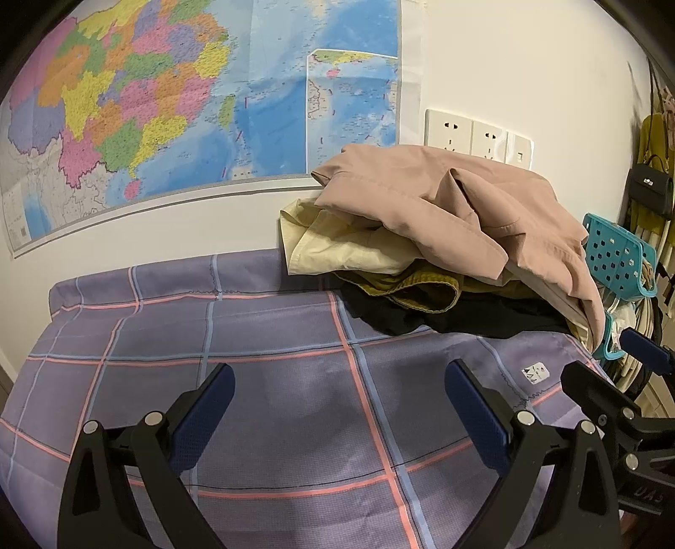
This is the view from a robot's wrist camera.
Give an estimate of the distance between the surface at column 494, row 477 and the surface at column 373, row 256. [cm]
24.1 cm.
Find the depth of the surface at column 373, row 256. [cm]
25.3 cm.
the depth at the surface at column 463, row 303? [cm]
30.0 cm.
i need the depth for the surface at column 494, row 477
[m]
0.143 m.
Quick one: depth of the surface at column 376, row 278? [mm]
284 mm.
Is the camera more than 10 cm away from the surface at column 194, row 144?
Yes.
